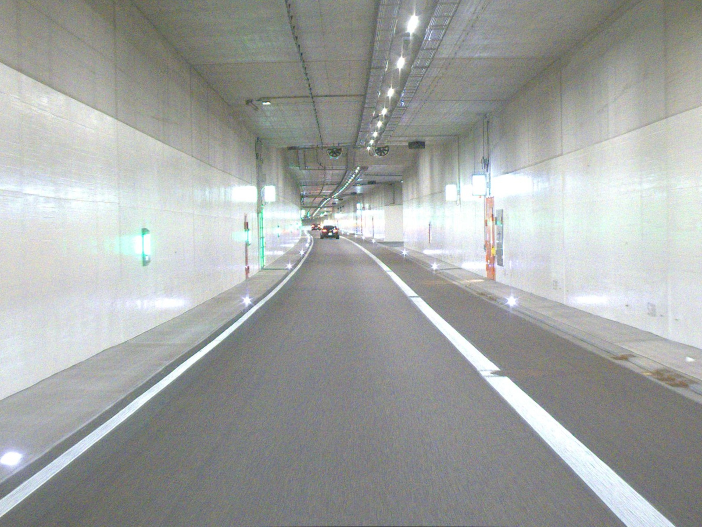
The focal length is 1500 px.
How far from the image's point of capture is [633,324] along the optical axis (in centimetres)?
2284

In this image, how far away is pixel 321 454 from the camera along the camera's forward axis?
10206 millimetres

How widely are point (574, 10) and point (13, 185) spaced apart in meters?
13.1

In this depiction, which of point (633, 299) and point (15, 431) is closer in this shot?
point (15, 431)

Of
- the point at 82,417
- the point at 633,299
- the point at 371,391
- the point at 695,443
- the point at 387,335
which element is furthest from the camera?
the point at 633,299

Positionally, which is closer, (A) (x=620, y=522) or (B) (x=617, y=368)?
(A) (x=620, y=522)

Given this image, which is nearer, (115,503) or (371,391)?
(115,503)

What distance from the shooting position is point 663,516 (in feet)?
26.4

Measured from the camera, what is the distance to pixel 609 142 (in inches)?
1038

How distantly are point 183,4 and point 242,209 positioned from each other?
17969mm

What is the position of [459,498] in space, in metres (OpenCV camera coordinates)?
(0.62, 1.34, 8.62)

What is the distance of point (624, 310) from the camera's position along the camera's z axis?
2520 centimetres

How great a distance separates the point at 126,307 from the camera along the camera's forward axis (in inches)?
775

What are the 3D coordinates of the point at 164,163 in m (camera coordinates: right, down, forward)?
(-2.96, -1.57, 23.92)

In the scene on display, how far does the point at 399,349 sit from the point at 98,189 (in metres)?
4.33

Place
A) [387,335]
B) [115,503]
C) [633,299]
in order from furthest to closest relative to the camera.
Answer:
1. [633,299]
2. [387,335]
3. [115,503]

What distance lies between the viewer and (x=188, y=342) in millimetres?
20032

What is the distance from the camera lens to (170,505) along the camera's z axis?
8443mm

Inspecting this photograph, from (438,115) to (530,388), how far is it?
34182 mm

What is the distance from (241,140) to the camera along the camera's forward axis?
3984cm

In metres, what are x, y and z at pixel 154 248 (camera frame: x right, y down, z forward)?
(-2.96, -0.22, 22.67)

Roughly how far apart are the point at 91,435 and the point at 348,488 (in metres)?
2.91

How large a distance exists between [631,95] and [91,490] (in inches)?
668
